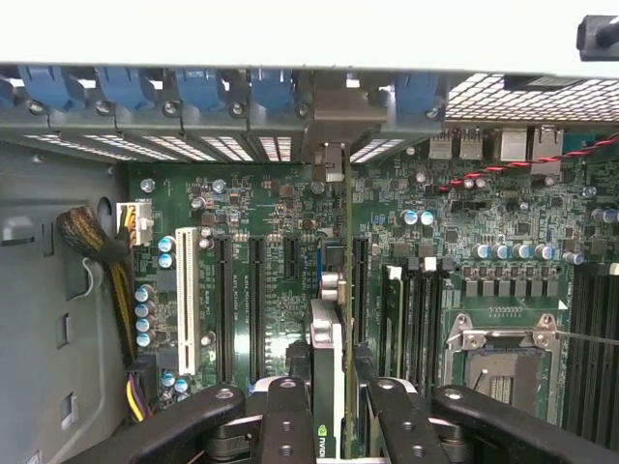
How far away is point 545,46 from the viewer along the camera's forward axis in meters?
0.079

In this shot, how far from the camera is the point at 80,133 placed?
12.6cm

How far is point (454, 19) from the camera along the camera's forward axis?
78mm

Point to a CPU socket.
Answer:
(503, 358)

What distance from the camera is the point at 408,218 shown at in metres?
0.227

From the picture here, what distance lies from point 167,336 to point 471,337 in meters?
0.188

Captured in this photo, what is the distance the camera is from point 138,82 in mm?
103

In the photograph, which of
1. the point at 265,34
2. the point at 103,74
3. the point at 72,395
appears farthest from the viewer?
the point at 72,395

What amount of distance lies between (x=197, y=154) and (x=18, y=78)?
0.083 m

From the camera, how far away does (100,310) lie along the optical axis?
20.4 cm

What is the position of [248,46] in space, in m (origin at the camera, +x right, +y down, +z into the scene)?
(-0.012, -0.038, 0.076)

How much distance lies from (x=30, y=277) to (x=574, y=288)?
0.296m

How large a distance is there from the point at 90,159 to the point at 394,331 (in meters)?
0.185

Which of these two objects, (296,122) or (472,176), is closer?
(296,122)

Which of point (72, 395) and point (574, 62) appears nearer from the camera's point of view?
point (574, 62)

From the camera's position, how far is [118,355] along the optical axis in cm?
22.5

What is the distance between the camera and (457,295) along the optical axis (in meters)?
0.239

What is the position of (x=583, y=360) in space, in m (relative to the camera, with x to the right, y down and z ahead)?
(0.179, 0.080, 0.245)

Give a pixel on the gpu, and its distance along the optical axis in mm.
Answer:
(327,334), 149 mm
